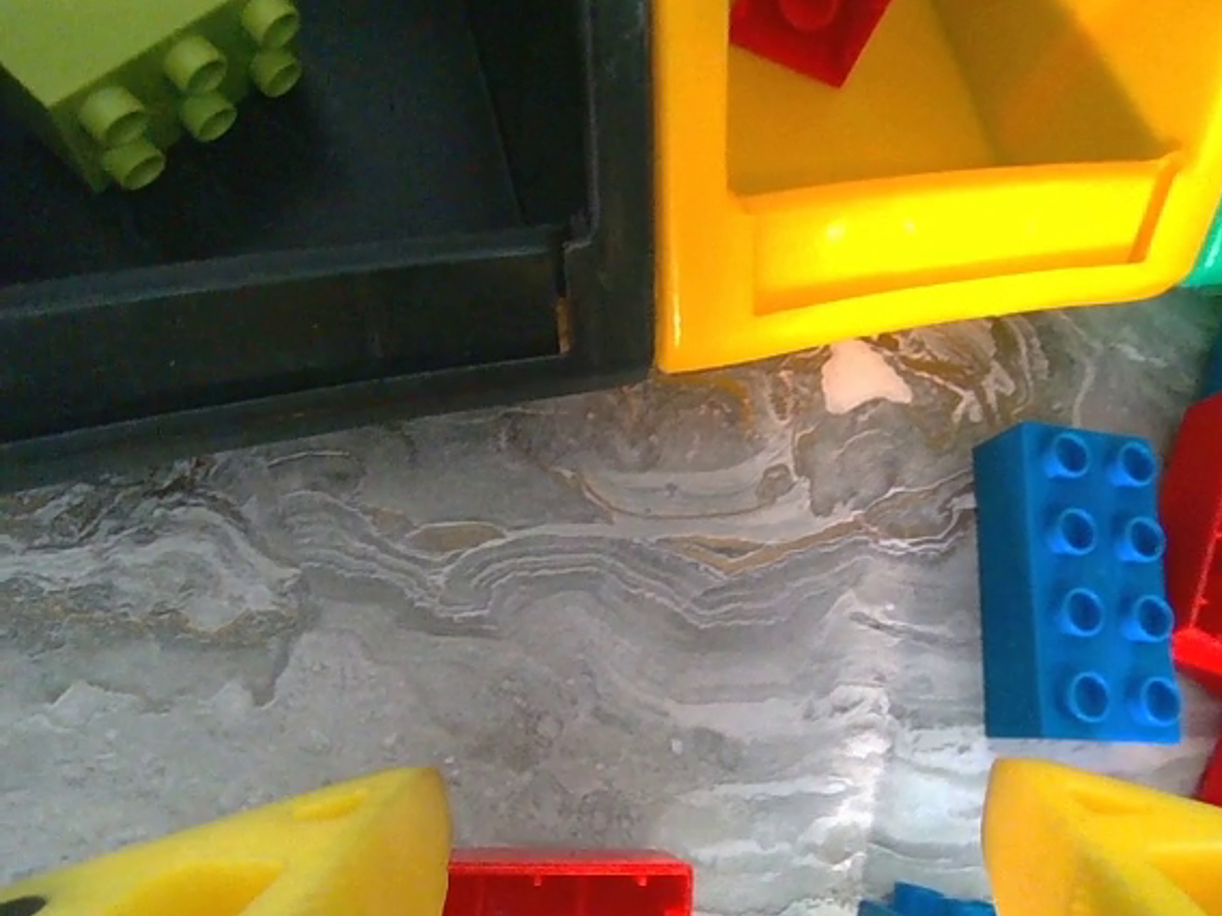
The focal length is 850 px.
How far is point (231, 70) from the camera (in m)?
0.152
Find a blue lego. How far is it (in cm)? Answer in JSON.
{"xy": [1070, 535], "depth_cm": 16.9}
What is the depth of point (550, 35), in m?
0.126
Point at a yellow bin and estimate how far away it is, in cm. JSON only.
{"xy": [1026, 145], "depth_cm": 20.4}
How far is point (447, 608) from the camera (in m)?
0.155
